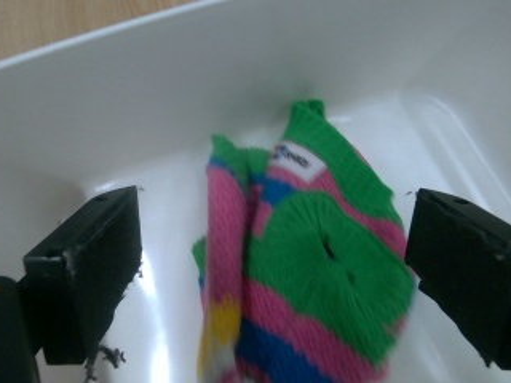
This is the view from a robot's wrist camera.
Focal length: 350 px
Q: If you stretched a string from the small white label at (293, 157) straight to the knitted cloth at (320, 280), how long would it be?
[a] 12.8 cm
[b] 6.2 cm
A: [b]
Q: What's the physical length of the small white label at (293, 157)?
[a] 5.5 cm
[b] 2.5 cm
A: [b]
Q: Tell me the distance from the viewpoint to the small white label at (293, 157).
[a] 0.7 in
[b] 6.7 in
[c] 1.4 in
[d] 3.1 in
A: [b]
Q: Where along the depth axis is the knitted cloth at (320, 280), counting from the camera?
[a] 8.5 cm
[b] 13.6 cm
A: [b]
